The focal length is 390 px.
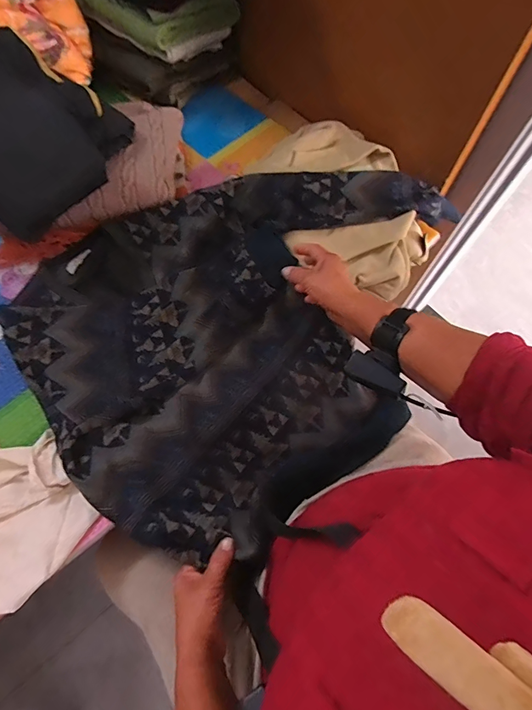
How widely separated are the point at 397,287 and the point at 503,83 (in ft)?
1.026

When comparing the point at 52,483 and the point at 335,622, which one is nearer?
the point at 335,622

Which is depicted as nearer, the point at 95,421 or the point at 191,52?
the point at 95,421

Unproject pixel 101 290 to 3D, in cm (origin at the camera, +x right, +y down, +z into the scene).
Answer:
(-28.3, -11.1, 65.8)

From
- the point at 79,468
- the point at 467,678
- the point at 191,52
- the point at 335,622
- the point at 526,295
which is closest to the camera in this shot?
the point at 467,678

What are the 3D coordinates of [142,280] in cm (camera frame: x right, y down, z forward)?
(-21.5, -13.1, 67.0)

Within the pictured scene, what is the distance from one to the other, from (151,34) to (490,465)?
921 millimetres

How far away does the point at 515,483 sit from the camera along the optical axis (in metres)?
0.272

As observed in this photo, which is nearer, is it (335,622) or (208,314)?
(335,622)

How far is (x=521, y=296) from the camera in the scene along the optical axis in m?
1.305

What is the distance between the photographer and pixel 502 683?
18.2 centimetres

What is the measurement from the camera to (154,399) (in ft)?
1.911

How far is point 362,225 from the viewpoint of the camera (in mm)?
635

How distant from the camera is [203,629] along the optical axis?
42.3 cm

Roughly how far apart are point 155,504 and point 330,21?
82.9cm

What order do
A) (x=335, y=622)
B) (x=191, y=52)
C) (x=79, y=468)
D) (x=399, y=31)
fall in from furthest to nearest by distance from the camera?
(x=191, y=52) → (x=399, y=31) → (x=79, y=468) → (x=335, y=622)

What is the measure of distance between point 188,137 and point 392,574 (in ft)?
3.009

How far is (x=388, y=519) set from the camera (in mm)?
335

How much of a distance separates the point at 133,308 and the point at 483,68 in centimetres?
62.9

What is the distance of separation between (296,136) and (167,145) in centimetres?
24.5

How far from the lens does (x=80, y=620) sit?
981mm

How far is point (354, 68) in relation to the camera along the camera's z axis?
27.48 inches

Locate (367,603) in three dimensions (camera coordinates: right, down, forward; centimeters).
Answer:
(6.7, 16.6, 27.7)
